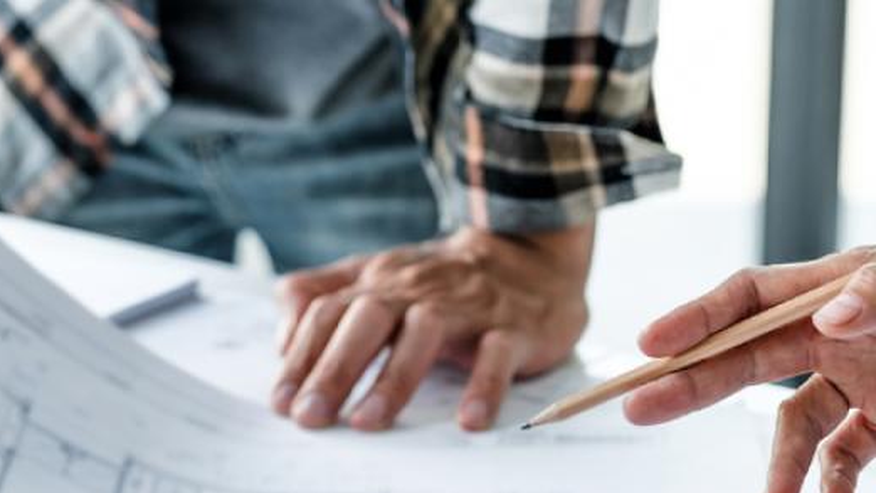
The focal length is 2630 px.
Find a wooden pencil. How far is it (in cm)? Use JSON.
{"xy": [693, 352], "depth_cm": 97.3}
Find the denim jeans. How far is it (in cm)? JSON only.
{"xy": [271, 189], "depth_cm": 152.1}
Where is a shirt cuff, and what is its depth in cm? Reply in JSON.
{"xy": [545, 169], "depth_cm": 127.8}
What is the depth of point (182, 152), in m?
1.504
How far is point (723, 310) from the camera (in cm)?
98.4
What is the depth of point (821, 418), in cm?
101.6
